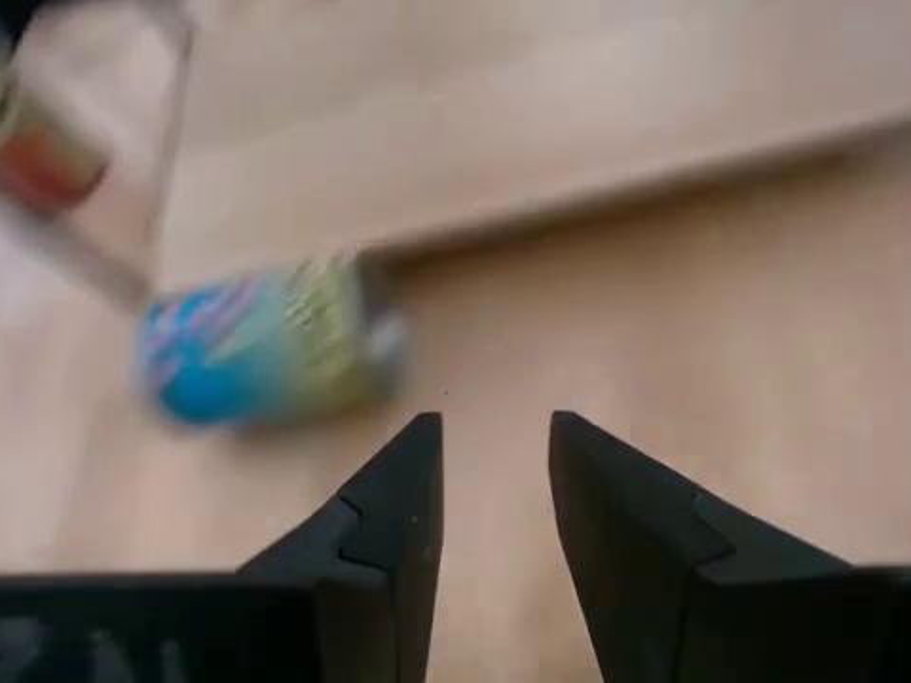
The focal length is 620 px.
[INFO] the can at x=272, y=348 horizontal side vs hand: left
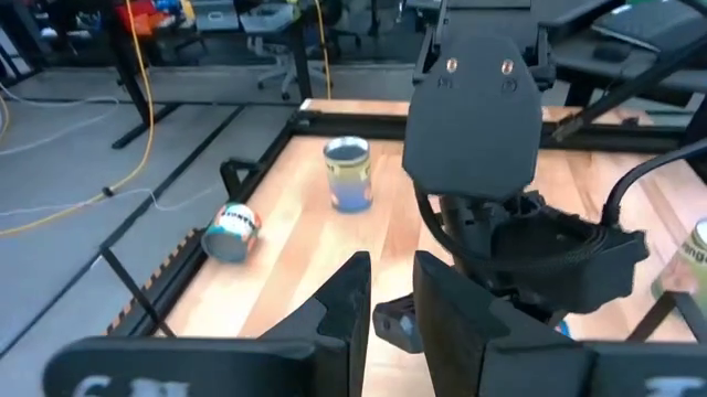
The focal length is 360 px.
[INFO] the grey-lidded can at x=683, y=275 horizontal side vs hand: right
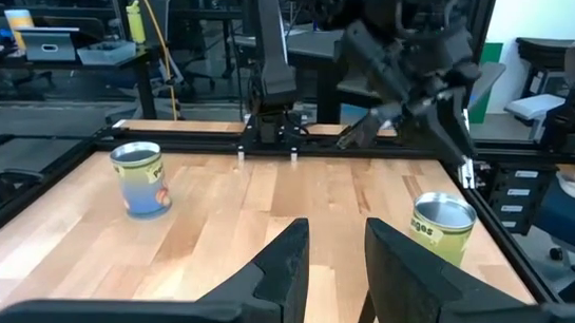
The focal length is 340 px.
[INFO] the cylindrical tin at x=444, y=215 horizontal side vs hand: right
